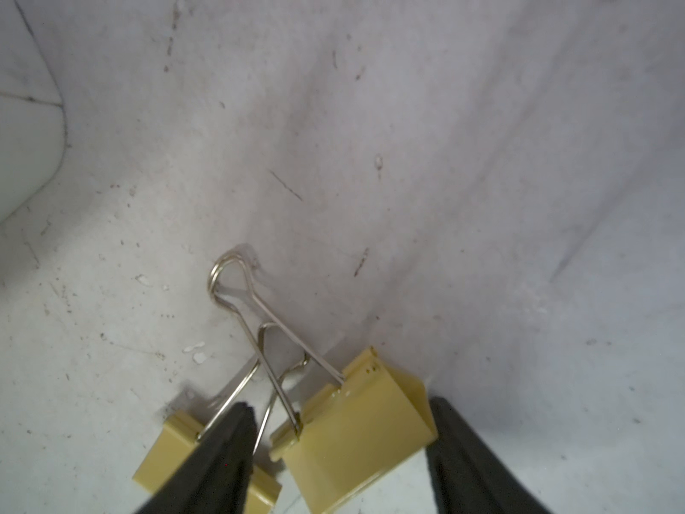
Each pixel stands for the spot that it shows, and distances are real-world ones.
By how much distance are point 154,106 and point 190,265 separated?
0.172 feet

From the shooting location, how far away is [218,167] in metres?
0.096

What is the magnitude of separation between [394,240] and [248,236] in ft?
0.163

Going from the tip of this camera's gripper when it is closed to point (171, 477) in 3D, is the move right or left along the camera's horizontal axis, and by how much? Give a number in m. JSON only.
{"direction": "left", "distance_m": 0.037}

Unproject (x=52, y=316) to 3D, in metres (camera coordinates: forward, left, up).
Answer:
(0.128, 0.132, -0.025)

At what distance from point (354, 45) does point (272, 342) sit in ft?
0.307

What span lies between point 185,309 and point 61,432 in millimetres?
109

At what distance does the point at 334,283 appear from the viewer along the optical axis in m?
0.096

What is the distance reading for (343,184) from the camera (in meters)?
0.088

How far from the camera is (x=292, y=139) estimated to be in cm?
8.9

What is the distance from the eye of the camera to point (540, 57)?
0.072m

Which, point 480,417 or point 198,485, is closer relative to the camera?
point 198,485

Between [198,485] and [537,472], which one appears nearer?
[198,485]

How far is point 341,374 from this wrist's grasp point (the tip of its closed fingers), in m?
0.012

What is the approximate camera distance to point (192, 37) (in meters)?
0.088

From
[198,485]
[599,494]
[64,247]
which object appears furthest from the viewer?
[64,247]

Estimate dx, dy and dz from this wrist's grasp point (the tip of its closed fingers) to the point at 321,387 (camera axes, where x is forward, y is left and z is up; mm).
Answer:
(10, 6, 4)

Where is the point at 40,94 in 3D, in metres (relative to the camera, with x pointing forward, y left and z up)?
(0.097, 0.105, 0.053)

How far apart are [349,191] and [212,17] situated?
0.065 m

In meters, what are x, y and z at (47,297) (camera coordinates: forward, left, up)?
(0.126, 0.132, -0.017)

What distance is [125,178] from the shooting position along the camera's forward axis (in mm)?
104

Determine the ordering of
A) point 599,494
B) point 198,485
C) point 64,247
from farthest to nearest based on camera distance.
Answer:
point 64,247 > point 599,494 > point 198,485

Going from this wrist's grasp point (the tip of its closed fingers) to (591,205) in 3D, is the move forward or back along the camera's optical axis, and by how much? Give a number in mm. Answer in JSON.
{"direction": "back", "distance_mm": 20}

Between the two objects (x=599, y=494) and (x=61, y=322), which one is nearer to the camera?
(x=599, y=494)

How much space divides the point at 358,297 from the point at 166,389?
0.309ft

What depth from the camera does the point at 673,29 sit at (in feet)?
0.216

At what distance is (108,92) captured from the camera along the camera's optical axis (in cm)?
9.8
